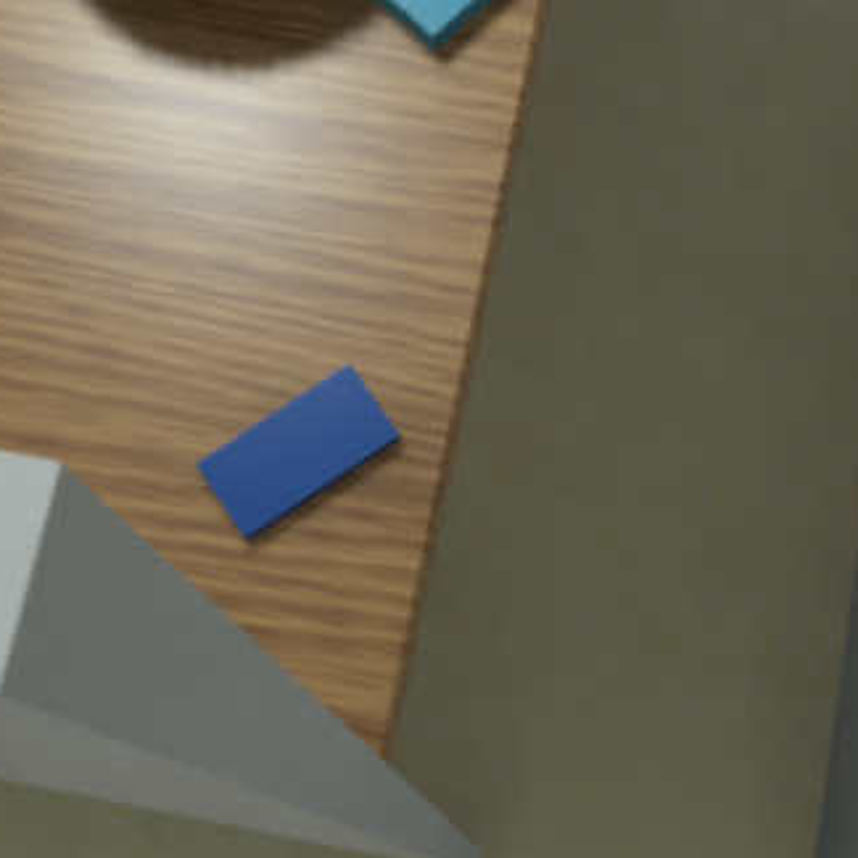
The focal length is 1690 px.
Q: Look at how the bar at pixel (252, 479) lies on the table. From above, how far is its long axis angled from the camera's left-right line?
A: 34 degrees.
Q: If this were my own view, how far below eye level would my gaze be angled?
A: 74 degrees.
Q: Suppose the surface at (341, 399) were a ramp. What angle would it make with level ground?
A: 0 degrees.
